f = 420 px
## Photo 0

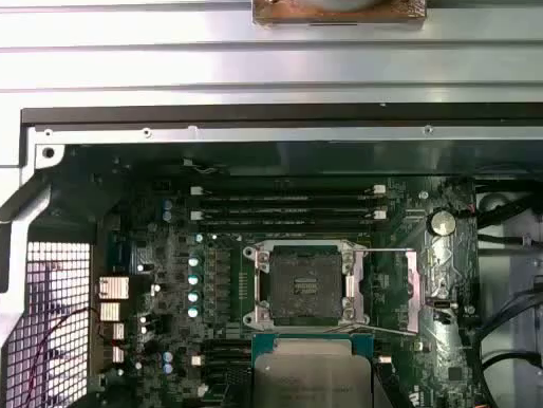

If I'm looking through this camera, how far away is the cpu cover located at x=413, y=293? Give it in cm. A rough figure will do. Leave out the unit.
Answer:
34
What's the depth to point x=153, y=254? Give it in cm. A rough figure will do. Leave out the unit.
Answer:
35
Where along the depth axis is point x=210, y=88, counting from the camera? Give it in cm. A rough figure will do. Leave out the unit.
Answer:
39
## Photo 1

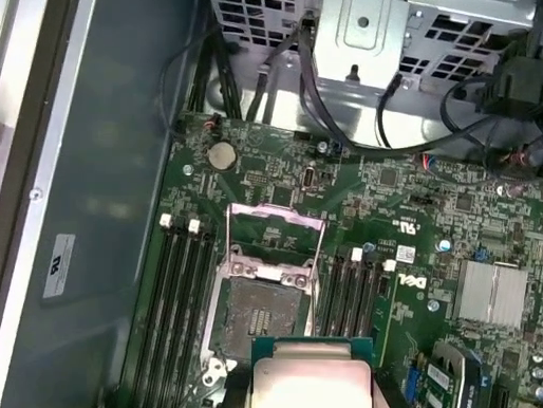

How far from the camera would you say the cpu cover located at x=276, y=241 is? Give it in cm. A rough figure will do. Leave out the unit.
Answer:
31
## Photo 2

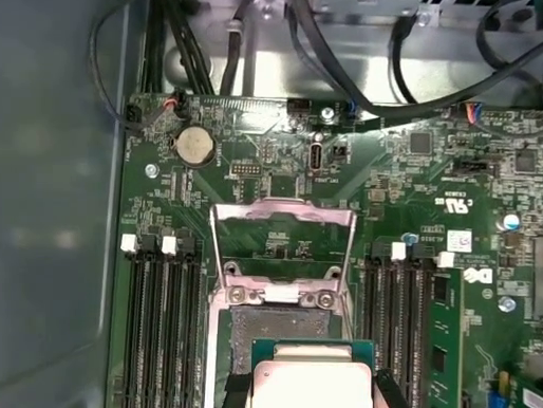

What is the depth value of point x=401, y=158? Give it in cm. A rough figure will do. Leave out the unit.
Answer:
23
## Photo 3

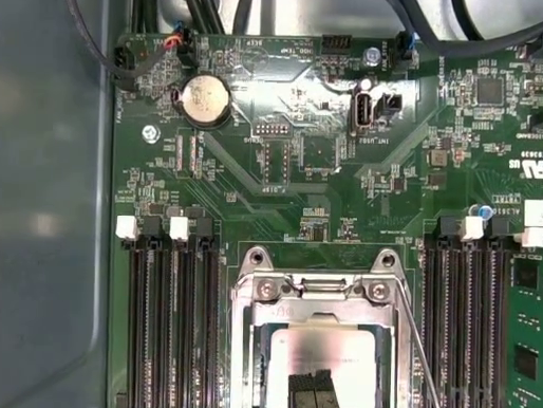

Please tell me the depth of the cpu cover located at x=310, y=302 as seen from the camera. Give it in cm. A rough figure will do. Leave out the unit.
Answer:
17
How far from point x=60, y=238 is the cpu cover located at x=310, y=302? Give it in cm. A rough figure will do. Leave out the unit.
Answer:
10
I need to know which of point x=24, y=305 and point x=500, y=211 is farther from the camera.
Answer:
point x=500, y=211
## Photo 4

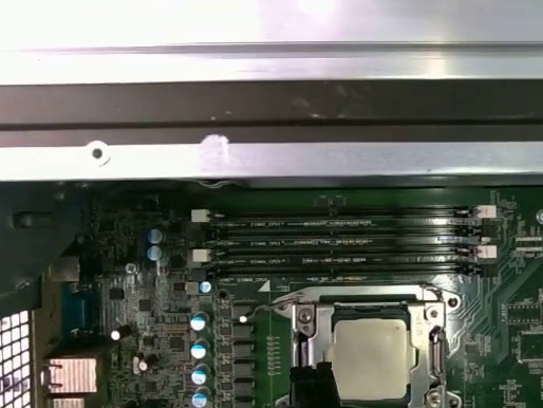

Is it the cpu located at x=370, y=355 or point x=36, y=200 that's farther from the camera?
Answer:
cpu located at x=370, y=355
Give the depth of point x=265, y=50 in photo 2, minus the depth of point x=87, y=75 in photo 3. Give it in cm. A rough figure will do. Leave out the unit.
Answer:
9
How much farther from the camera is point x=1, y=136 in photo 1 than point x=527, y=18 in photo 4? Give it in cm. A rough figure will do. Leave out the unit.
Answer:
9
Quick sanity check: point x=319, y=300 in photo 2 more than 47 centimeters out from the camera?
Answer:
no
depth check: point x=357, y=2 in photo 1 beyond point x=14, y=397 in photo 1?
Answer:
yes
